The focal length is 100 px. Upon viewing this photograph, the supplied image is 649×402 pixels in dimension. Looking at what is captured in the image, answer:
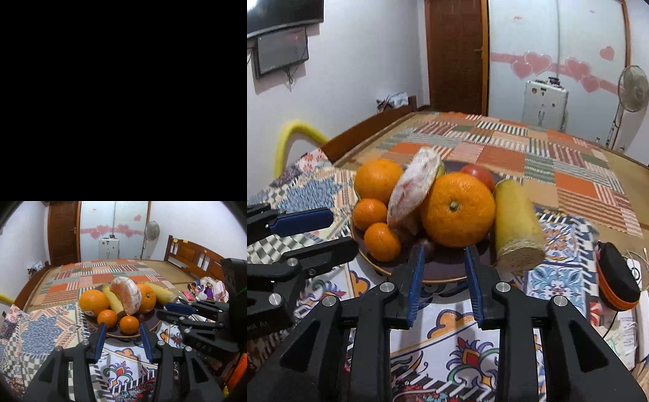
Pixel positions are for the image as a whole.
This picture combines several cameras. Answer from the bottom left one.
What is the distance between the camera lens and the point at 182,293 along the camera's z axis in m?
0.701

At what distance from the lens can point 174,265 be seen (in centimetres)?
134.8

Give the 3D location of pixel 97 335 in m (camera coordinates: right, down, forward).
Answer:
(-0.026, 0.034, 0.084)

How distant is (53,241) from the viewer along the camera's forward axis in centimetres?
157.8

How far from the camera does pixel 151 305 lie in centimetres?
19.1

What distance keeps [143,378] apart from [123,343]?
7.8 cm

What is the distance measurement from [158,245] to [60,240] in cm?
236.8

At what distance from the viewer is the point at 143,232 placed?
5.729 ft

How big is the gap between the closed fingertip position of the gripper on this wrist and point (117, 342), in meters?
0.059

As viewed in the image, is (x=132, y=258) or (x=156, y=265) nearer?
(x=156, y=265)

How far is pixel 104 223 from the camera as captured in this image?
140.7 centimetres

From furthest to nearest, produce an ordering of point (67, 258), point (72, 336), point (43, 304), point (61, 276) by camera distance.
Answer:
point (67, 258)
point (61, 276)
point (43, 304)
point (72, 336)

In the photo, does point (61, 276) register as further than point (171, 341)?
Yes

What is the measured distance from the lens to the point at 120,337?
0.152m

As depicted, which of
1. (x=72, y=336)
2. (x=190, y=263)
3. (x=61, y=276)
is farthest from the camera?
(x=190, y=263)

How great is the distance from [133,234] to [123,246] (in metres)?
0.362

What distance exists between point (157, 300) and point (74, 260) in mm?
2623

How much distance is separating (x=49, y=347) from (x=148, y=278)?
0.850 meters

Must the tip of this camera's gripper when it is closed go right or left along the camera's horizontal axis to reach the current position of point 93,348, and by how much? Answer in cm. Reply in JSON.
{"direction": "left", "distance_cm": 2.5}

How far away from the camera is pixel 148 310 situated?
192 millimetres

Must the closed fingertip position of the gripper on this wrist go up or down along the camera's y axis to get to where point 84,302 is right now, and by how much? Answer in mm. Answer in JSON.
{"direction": "up", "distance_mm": 31}

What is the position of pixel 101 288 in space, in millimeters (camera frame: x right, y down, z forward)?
(-59, -32, 250)

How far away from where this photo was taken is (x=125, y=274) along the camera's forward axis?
0.830 m

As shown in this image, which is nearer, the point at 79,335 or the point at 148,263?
the point at 79,335

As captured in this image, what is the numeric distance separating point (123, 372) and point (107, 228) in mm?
2128

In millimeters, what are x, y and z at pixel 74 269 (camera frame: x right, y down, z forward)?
(-540, -344, 897)

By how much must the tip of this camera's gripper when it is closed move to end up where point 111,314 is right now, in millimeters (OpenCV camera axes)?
(-21, -12, 34)
